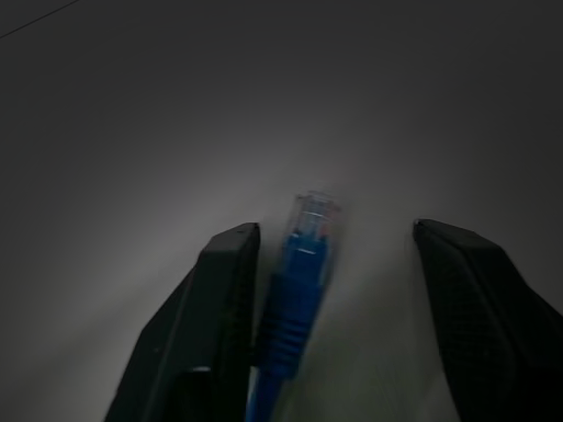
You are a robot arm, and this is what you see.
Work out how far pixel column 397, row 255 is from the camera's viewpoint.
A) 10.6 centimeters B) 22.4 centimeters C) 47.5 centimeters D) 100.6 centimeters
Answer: A
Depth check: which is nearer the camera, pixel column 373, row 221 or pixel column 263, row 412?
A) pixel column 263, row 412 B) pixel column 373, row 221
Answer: A
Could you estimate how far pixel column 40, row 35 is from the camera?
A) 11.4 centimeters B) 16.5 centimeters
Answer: B
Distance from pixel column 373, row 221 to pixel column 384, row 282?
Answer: 1.6 centimeters
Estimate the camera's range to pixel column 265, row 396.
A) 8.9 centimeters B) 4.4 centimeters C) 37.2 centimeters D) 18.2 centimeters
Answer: A
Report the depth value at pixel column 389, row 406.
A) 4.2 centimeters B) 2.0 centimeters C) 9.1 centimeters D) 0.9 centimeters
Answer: C
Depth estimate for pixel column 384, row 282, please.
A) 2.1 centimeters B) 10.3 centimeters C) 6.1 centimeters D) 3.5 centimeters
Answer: B
